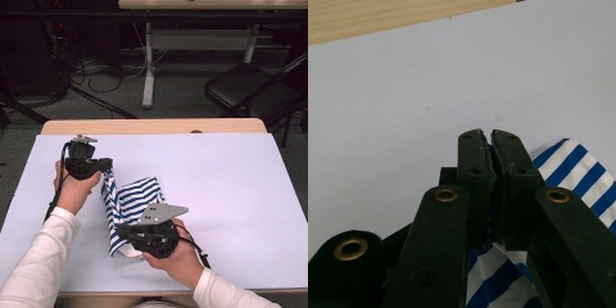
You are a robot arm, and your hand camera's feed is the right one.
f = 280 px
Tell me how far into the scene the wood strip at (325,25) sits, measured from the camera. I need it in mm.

313 millimeters

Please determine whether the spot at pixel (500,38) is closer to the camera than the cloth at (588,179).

no

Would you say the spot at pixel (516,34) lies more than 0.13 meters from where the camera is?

yes

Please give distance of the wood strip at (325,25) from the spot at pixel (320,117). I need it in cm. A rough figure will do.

14 centimeters

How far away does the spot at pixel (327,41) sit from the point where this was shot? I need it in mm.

301 millimeters

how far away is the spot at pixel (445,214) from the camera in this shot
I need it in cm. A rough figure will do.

7 centimeters

